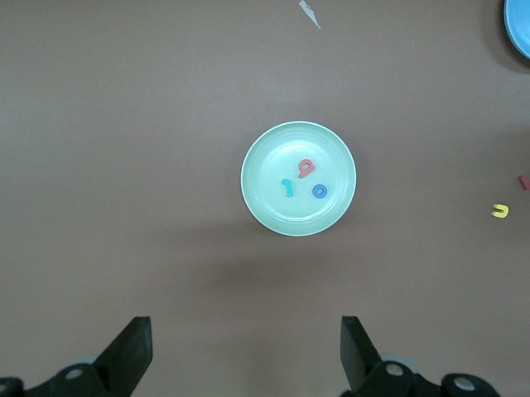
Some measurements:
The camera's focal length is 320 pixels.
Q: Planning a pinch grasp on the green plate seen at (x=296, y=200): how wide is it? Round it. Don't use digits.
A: Twenty centimetres.
